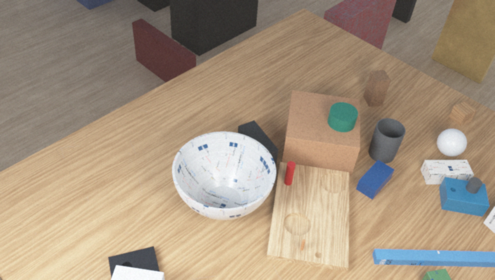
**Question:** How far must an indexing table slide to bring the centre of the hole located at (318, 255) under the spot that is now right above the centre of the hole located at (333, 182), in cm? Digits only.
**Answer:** 15.8

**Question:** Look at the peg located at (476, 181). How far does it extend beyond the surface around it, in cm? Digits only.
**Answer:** 2.0

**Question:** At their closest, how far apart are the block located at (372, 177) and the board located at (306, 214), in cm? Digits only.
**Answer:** 1.5

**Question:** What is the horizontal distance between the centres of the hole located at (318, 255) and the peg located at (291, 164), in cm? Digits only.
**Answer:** 15.5

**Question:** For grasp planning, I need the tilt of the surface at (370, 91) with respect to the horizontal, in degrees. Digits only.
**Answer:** 89

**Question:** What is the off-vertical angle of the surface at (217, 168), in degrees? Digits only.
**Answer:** 41

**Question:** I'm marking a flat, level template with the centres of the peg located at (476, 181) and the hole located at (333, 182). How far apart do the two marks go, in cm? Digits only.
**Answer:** 24.6

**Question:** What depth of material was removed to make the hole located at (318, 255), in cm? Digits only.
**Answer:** 0.6

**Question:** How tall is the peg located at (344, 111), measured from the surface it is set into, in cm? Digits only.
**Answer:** 2.9

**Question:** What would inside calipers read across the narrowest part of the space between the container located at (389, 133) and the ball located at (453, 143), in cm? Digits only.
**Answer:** 8.2

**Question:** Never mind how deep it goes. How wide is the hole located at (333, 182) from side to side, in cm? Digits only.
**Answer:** 4.8

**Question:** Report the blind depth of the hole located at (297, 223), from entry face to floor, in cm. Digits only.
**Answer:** 0.9

